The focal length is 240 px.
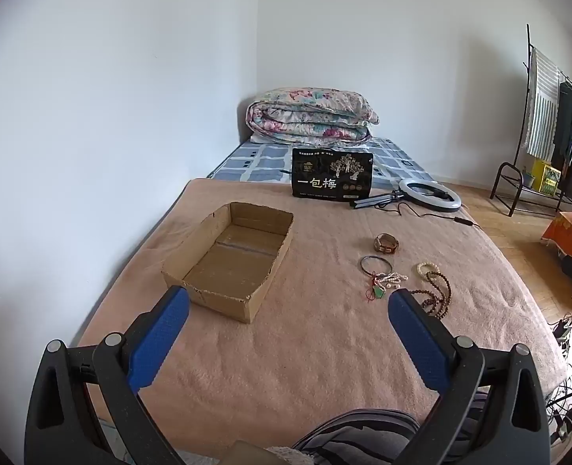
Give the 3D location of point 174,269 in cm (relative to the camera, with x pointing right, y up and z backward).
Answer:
(-20.0, -6.8, -40.3)

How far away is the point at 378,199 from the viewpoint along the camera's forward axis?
69.1 cm

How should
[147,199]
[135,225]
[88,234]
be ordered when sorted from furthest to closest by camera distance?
[147,199], [135,225], [88,234]

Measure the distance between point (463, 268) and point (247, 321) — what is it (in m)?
0.492

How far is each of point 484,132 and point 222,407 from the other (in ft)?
8.172

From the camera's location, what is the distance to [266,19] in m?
1.247

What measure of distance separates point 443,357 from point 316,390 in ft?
0.890

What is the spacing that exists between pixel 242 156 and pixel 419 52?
158.1 centimetres

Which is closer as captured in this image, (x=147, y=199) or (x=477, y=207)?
(x=147, y=199)

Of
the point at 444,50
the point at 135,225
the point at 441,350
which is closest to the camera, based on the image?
the point at 441,350

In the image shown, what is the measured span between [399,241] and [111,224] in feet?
2.172

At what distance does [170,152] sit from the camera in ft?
2.052

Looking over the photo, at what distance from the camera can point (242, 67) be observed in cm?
115.2

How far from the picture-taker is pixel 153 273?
0.436 meters

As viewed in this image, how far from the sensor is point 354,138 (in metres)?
1.279

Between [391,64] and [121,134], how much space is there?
180.6 centimetres

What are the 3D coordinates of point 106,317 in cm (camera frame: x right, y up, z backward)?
(-32.5, -15.9, -33.3)

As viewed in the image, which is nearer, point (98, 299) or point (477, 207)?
point (98, 299)

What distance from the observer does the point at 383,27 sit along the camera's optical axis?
1.190 m

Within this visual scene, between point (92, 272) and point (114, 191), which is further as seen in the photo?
point (114, 191)

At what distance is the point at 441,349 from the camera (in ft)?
0.219

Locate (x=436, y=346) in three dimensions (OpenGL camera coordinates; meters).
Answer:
(0.054, -0.042, -0.069)

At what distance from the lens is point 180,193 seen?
0.716 m
